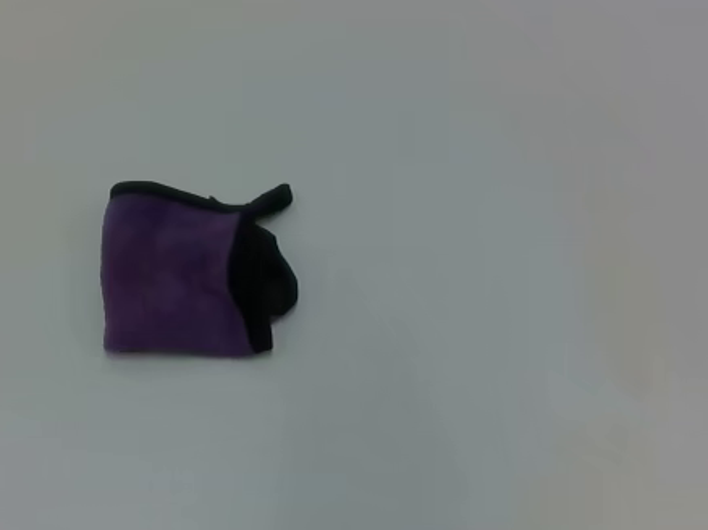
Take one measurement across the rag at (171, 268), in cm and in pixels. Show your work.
True size ≈ 11.2 cm
Edges: (100, 267), (292, 272)
Size in pixels = √((292 − 100)² + (272 − 267)²) = 192 px
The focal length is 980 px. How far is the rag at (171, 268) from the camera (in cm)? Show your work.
Depth = focal length × true size / size in pixels = 980 × 11.2 / 192 = 57.2 cm
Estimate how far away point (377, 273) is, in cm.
59.3
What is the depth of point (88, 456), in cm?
52.2
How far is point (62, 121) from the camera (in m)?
0.65
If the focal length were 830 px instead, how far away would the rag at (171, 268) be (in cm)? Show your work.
Depth = focal length × true size / size in pixels = 830 × 11.2 / 192 = 48.4 cm
